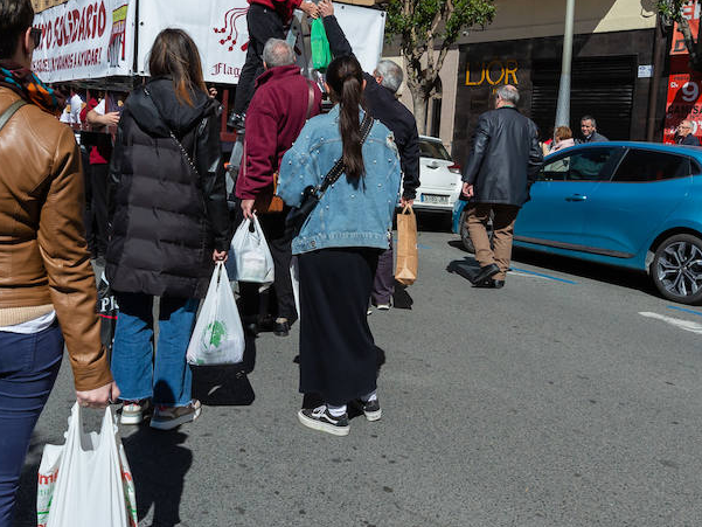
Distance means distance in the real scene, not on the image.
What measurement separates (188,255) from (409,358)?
2.15 metres

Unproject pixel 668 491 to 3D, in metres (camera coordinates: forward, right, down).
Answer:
(3.76, 1.38, 0.98)

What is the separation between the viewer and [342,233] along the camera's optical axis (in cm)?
408

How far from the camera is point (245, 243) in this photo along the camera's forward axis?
4.78 m

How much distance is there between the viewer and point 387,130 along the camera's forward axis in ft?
13.7

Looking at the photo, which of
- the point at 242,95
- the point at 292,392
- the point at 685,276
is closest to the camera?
the point at 292,392

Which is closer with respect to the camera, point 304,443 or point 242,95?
point 304,443

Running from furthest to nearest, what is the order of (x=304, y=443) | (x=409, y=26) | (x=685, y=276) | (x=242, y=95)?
(x=409, y=26)
(x=685, y=276)
(x=242, y=95)
(x=304, y=443)

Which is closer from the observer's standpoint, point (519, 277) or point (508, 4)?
point (519, 277)

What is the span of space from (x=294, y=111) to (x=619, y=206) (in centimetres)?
499

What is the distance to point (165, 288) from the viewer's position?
3.85 metres

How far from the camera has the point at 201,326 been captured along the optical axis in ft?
13.8

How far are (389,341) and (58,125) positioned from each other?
4110mm

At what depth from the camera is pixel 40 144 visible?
2065mm

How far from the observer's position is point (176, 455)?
3891 mm

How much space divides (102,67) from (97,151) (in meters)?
1.04

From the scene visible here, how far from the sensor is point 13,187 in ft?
6.79

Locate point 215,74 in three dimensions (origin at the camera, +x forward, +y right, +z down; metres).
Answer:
(7.99, -1.29, -1.81)

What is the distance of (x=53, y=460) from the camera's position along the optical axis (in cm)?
225

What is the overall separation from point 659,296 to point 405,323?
329cm

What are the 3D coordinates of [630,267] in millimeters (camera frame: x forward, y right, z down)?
(8732, 2876, 24)

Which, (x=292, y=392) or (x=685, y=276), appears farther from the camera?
(x=685, y=276)

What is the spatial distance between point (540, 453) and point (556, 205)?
5737mm
